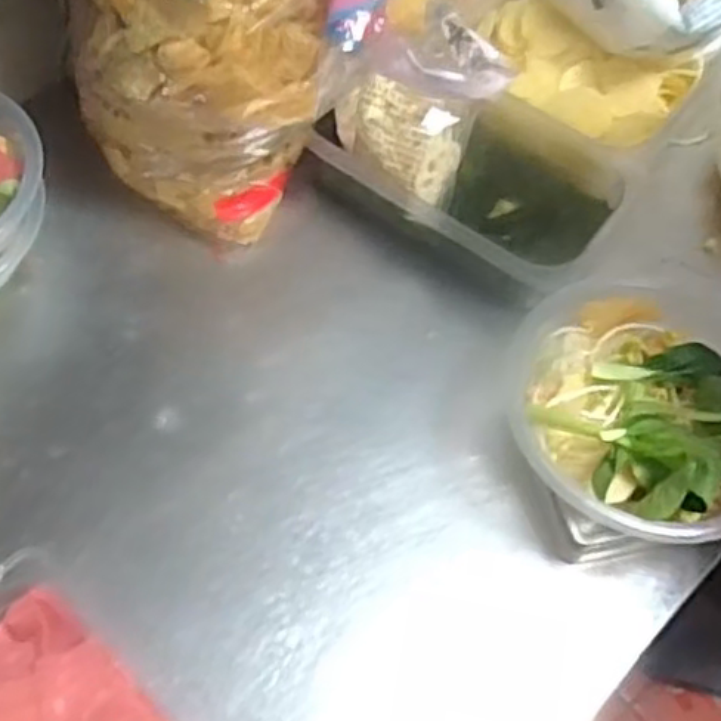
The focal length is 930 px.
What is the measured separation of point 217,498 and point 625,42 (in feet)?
1.95

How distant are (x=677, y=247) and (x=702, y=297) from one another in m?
0.13

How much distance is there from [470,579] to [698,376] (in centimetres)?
24.7

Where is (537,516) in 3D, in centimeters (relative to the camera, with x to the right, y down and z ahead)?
(14.9, 13.1, 80.9)

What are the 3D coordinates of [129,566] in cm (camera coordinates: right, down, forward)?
(-18.6, 16.5, 74.9)

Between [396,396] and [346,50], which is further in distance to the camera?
[396,396]

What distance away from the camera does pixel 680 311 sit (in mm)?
909

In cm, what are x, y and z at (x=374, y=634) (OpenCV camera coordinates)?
(1.0, 21.5, 75.1)

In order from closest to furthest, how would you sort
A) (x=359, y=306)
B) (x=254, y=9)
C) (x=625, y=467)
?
1. (x=625, y=467)
2. (x=254, y=9)
3. (x=359, y=306)

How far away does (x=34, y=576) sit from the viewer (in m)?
0.69

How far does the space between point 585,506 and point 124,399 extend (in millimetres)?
399

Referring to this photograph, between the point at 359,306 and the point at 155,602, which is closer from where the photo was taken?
the point at 155,602

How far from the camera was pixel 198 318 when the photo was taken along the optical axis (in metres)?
0.86

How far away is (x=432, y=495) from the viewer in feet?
2.66

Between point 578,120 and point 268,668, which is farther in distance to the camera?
point 578,120

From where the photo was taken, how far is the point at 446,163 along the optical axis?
86.4cm

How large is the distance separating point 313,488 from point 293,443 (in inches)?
1.71

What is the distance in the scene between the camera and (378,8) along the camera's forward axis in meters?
0.79

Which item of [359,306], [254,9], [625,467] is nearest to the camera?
[625,467]

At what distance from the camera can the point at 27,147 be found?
31.43 inches

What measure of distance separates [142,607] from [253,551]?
98 millimetres

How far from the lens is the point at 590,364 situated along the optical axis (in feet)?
2.54

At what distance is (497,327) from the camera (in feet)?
2.96
